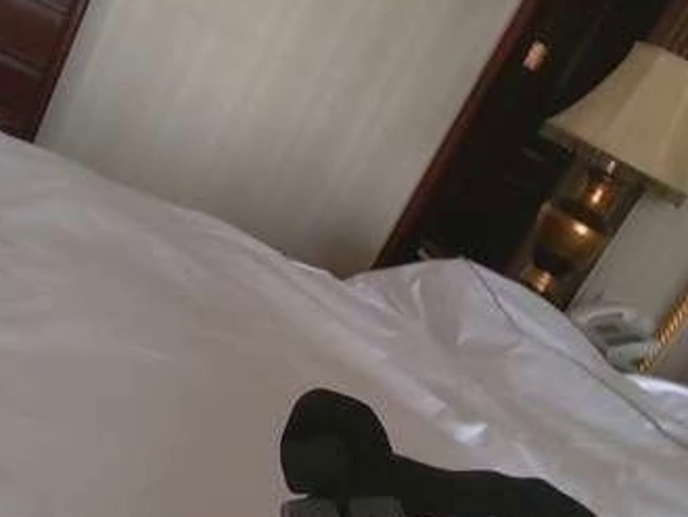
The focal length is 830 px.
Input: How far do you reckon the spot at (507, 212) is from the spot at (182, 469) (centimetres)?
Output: 302.3cm
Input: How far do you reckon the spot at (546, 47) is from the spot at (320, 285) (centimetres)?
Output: 237.9cm
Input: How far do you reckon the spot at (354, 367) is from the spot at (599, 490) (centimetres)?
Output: 31.2cm
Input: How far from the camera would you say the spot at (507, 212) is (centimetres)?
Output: 347.7cm
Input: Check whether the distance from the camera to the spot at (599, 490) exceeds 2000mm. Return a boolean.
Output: False
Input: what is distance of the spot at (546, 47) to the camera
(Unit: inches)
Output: 133.1in
